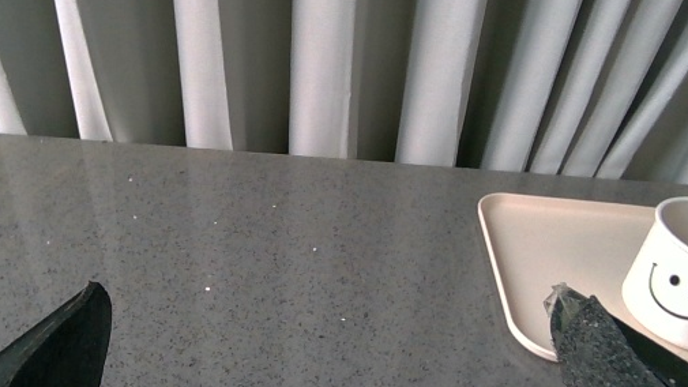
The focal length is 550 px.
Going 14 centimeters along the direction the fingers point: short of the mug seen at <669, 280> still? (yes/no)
yes
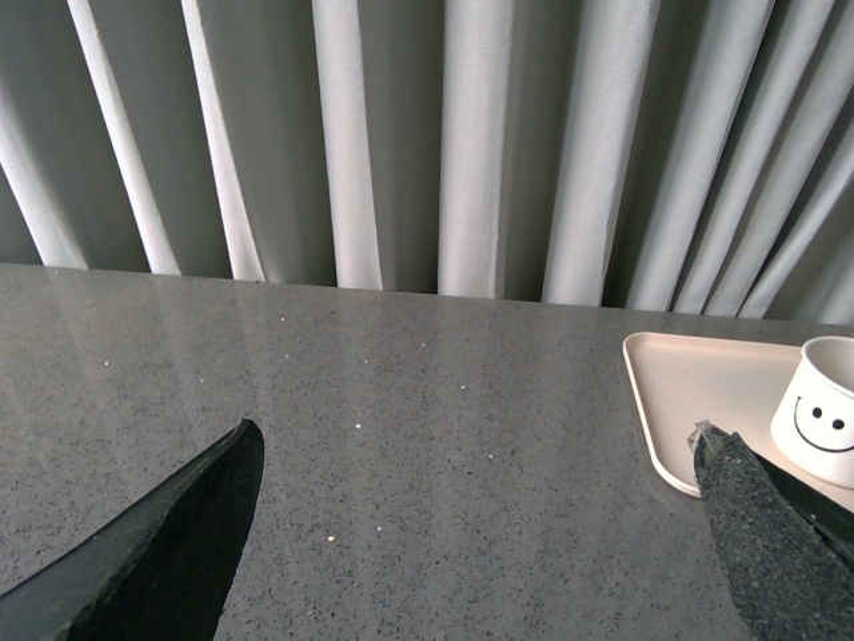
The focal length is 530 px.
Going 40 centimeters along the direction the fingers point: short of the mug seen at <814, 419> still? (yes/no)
no
